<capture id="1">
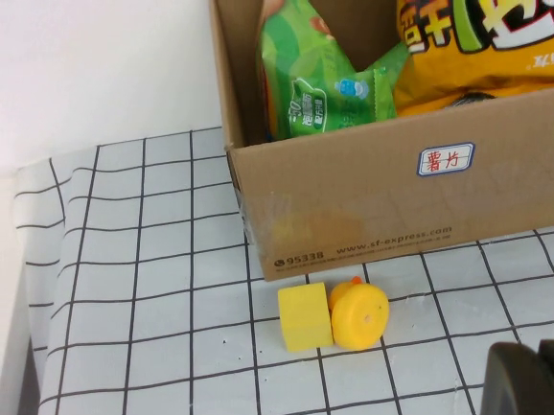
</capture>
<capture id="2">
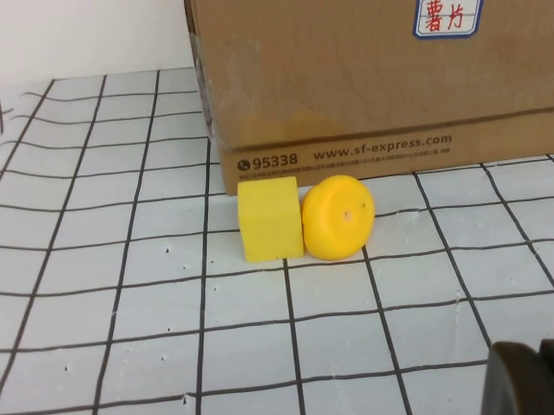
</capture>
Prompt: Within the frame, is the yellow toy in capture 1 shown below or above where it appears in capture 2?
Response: below

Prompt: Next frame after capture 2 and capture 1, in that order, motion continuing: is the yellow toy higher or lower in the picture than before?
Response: lower

